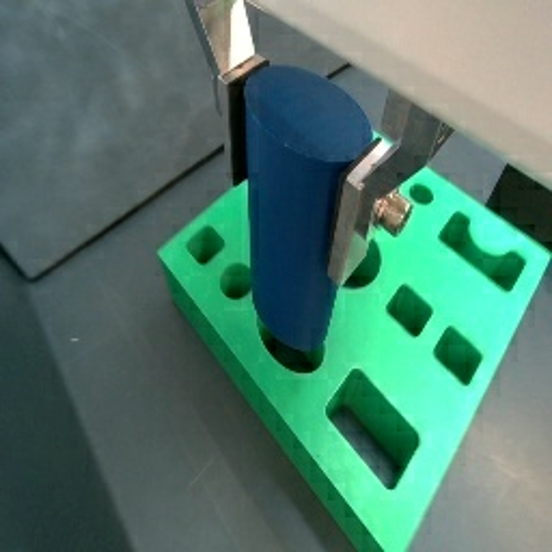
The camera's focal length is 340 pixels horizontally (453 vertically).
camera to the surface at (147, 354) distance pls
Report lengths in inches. Around 11.4 inches
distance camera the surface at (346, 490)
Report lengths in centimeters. Around 19.4 centimeters
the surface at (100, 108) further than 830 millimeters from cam No
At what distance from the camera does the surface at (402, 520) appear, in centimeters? Around 18.6 centimeters
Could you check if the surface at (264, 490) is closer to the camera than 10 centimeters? No
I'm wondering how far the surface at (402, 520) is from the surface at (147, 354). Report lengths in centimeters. Around 21.2 centimeters
